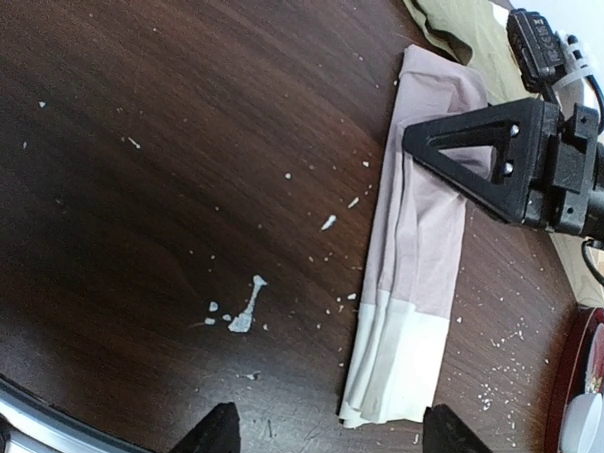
Input: If the olive-green cloth at column 481, row 52 were shoved to the left across the picture, would it head toward the edge or the middle?
(A) the middle (B) the edge
Output: A
Input: Someone sharing the camera's viewpoint is told to glance toward the pink cloth at column 418, row 222. With 12 o'clock straight ahead, should they glance nearer 9 o'clock or 3 o'clock?
(A) 9 o'clock (B) 3 o'clock
Output: B
Input: Assuming grippers parked at each side edge of the image and the closer one picks things up, will the right gripper pick up the pink cloth at column 418, row 222?
(A) yes (B) no
Output: A
